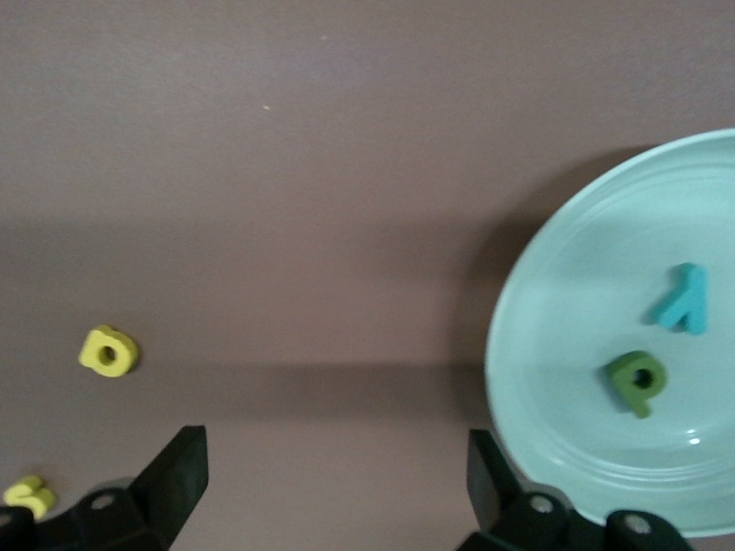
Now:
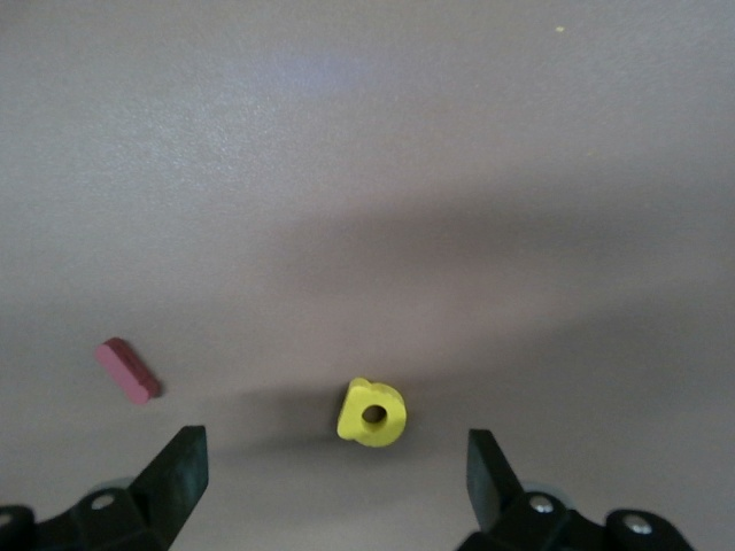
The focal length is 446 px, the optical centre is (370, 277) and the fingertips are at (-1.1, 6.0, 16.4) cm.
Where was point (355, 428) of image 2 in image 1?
[92, 361]
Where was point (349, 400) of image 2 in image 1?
[89, 339]
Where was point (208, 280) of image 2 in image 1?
out of view
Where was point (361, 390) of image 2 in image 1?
[98, 334]
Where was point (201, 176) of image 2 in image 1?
out of view
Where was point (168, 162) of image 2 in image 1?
out of view
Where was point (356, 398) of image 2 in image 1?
[94, 339]
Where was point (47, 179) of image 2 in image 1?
out of view
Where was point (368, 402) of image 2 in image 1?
[102, 343]
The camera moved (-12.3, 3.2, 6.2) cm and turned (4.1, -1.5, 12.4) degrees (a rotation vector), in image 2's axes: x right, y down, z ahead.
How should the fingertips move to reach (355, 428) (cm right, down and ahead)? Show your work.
Match in image 1: (92, 361)
Lens distortion: small
With the camera's turn undone = (92, 361) rotated by (-4.1, 1.5, -12.4) degrees = (130, 450)
Disparity in x = 130 - 355 = -225 px
Pixels from centre = 130 - 370 = -240 px
Depth = (focal length * move right - pixels from centre * move ahead) / disparity = (446 * (-12.3) - (-240) * 6.2) / (-225) = (-5485.8 - (-1488)) / (-225) = -3997.8 / (-225) = 17.8 cm
Right of the camera = (x - centre x) * depth / focal length = (355 - 370) * 17.8 / 446 = -0.6 cm
Down from the camera = (y - centre y) * depth / focal length = (428 - 277) * 17.8 / 446 = 6.0 cm
Offset = (right, down, depth) - fingertips = (-0.6, 6.0, 17.8) - (-1.1, 6.0, 16.4) = (0.5, 0.0, 1.4) cm
Between the fingers? maybe
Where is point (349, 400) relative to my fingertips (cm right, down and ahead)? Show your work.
Match in image 1: (89, 339)
Lens distortion: small
With the camera's turn undone = (89, 339) rotated by (-4.1, 1.5, -12.4) degrees = (123, 429)
Disparity in x = 123 - 349 = -226 px
Pixels from centre = 123 - 370 = -247 px
Depth = (focal length * move right - pixels from centre * move ahead) / disparity = (446 * (-12.3) - (-247) * 6.2) / (-226) = (-5485.8 - (-1531.4)) / (-226) = -3954.4 / (-226) = 17.5 cm
Right of the camera = (x - centre x) * depth / focal length = (349 - 370) * 17.5 / 446 = -0.8 cm
Down from the camera = (y - centre y) * depth / focal length = (400 - 277) * 17.5 / 446 = 4.8 cm
Offset = (right, down, depth) - fingertips = (-0.8, 4.8, 17.5) - (-1.1, 6.0, 16.4) = (0.3, -1.2, 1.1) cm
Between the fingers? maybe
